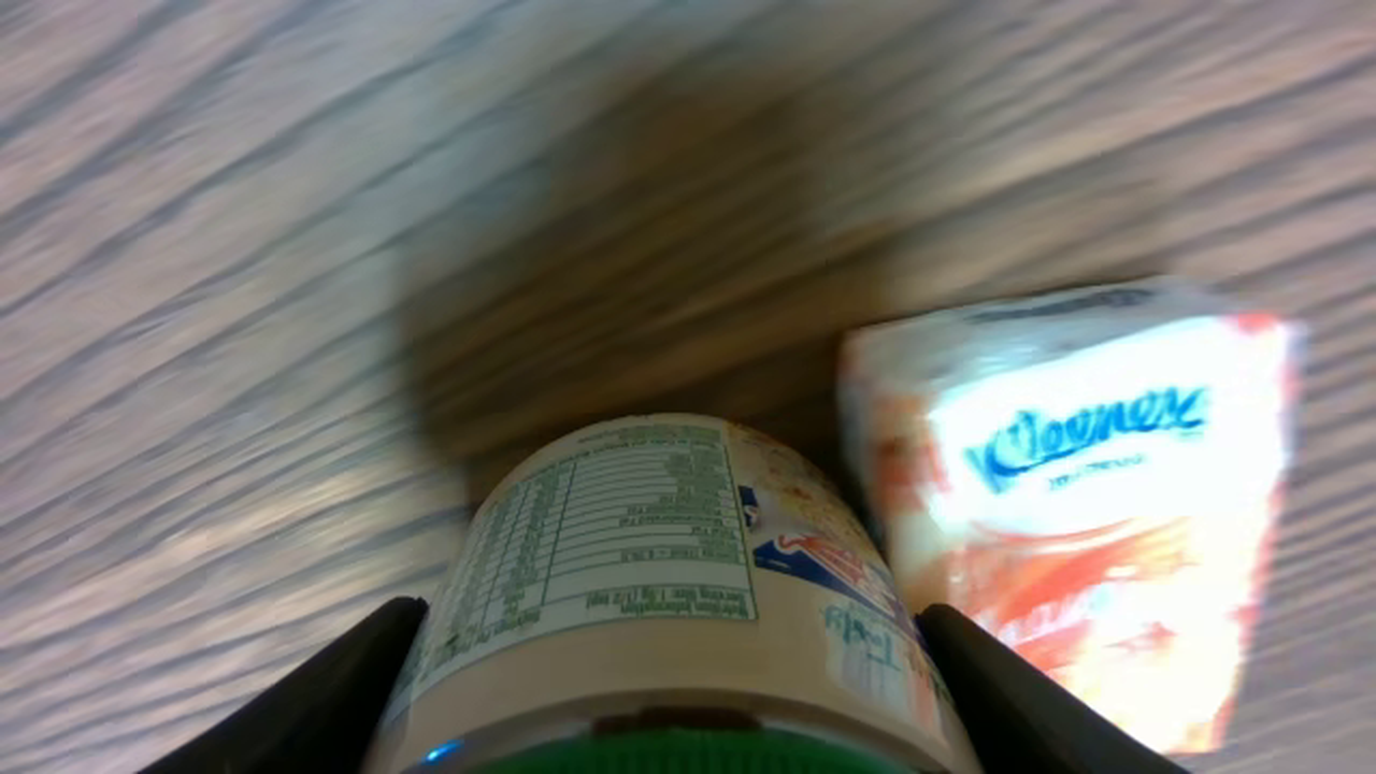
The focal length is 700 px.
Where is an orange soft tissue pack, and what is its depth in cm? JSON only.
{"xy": [1067, 418], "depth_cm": 9.1}
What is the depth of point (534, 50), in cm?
9.1
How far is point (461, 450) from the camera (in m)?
0.114
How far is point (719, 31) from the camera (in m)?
0.091
